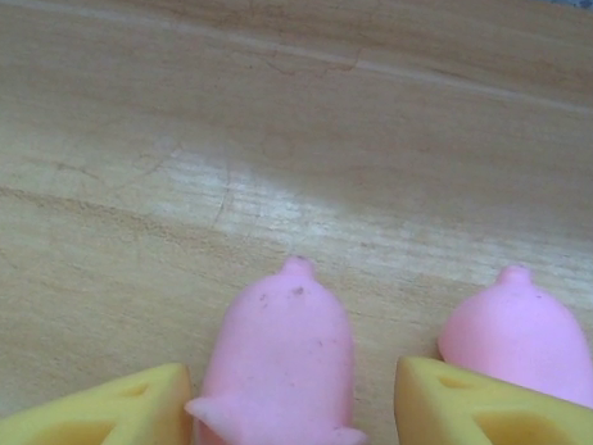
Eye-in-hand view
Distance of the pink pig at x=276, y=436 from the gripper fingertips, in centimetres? Around 1.6 centimetres.
